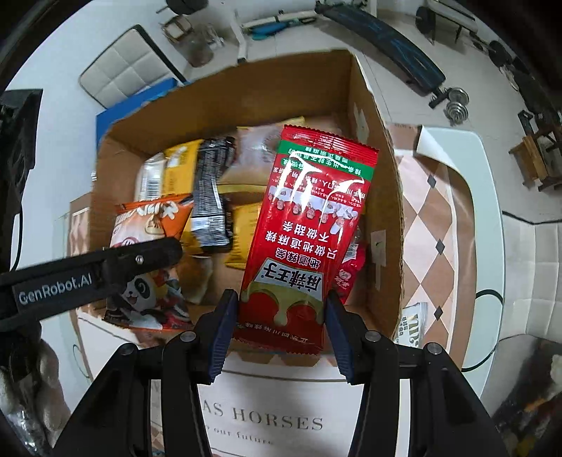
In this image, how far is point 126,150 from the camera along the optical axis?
0.25 metres

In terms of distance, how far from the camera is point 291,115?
9.55 inches

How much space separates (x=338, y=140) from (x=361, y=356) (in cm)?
10.8

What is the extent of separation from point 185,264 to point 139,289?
13.2cm

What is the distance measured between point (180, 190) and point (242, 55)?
4.866ft

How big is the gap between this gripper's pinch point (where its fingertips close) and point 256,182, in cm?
12.1

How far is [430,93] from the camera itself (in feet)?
2.72

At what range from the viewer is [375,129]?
14.3 centimetres

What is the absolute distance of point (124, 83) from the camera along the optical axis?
54.3cm

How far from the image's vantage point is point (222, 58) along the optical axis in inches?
46.49

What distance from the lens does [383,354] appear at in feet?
0.21

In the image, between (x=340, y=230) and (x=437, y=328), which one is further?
(x=437, y=328)

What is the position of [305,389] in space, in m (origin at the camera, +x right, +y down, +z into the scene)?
(0.034, 0.197, 0.232)

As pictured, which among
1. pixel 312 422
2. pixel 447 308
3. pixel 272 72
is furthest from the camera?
pixel 312 422

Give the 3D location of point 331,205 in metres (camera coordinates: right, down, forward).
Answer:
(0.027, -0.017, 0.111)

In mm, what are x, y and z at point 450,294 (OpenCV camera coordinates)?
(211, 68, 199)

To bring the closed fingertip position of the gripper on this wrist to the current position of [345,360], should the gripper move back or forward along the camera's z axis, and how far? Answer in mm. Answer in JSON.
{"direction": "back", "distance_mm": 56}

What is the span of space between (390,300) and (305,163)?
11.0 centimetres

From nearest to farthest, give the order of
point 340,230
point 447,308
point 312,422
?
point 340,230, point 447,308, point 312,422

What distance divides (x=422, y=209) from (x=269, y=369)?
0.28m

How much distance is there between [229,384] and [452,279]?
1.084ft

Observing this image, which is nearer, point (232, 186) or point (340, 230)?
point (340, 230)

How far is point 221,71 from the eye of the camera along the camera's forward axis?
160 mm

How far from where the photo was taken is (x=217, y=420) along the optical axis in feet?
0.84

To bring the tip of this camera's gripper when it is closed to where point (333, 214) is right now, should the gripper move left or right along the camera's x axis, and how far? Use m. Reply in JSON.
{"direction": "right", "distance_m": 0.027}

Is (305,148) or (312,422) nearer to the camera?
(305,148)

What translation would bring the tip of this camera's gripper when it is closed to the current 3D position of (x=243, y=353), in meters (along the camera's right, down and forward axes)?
(-0.048, 0.115, 0.126)
